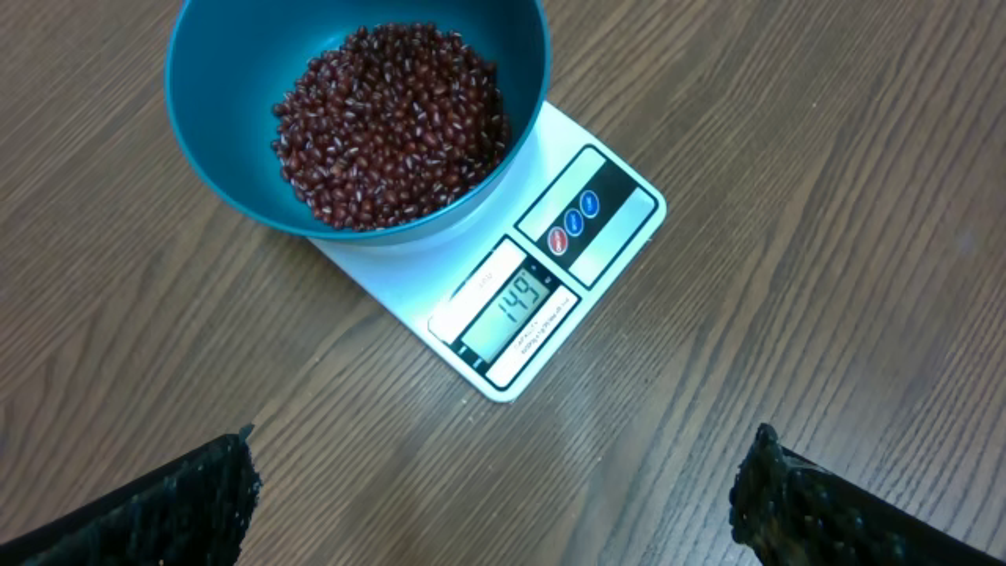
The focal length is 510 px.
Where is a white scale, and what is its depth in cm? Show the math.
Pixel: (491, 285)
Opposite edges: (409, 326), (582, 129)
Apparent size = √((582 - 409)² + (326 - 129)²) = 262 px
Real size ≈ 15.1 cm
Depth = focal length × real size / apparent size = 510 × 15.1 / 262 = 29.4 cm
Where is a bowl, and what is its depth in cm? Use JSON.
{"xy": [245, 41], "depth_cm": 25.5}
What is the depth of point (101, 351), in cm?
29.5
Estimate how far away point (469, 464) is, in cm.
27.7
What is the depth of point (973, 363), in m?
0.285
